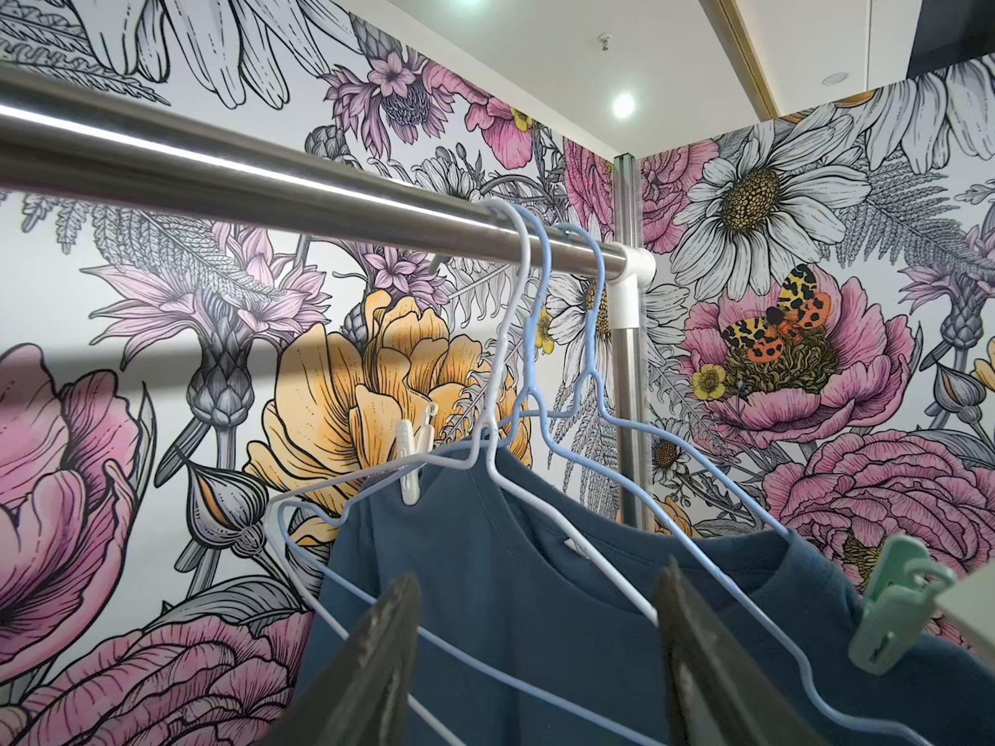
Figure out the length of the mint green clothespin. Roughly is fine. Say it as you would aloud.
five centimetres

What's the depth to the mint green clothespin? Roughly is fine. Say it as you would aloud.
fifteen centimetres

